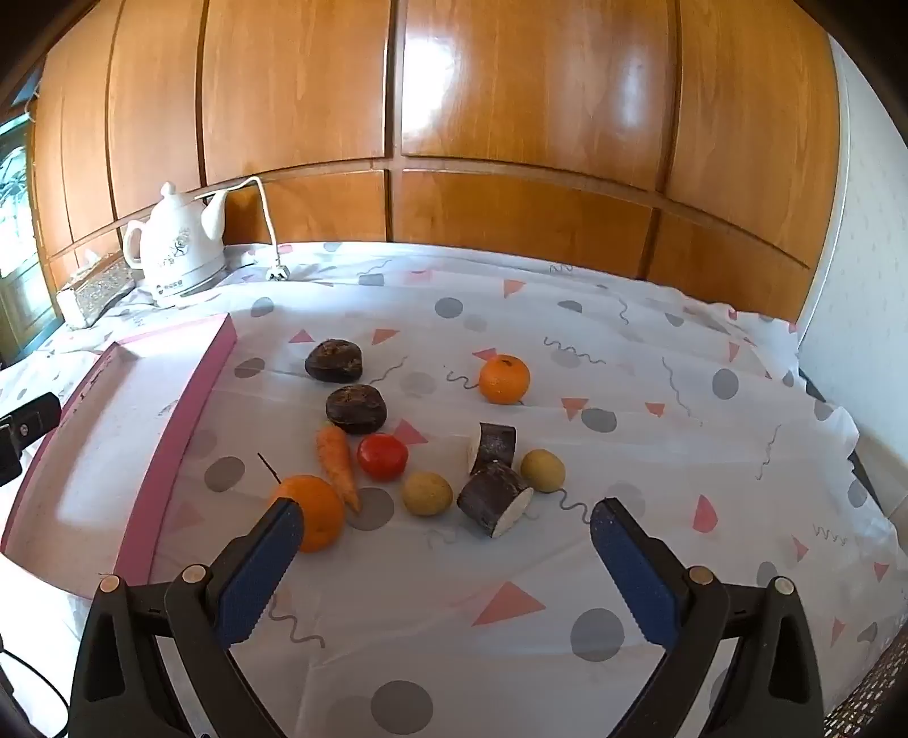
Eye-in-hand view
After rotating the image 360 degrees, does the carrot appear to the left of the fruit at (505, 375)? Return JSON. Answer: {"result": "yes"}
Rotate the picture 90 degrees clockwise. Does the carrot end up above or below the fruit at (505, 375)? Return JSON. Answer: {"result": "above"}
